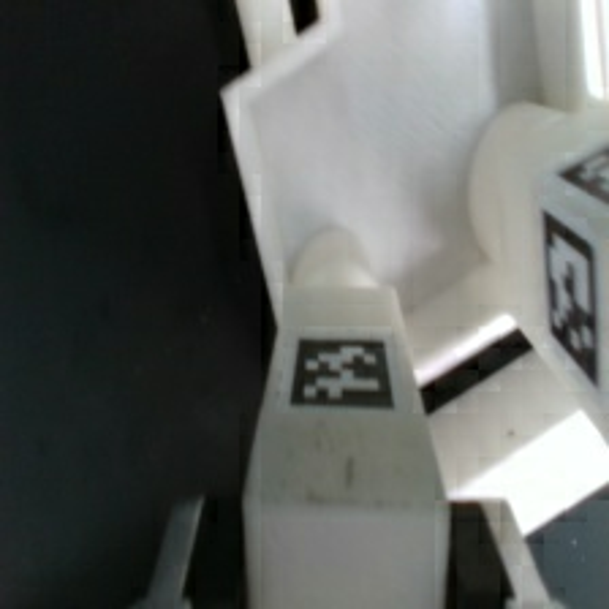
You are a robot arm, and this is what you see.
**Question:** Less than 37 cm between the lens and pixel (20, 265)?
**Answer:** Yes

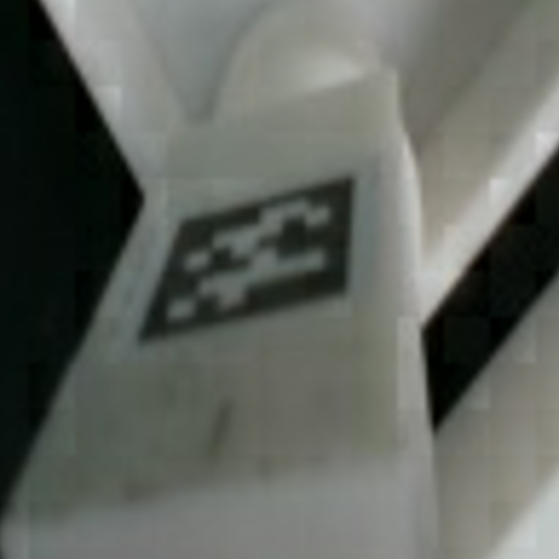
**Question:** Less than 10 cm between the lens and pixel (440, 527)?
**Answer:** No

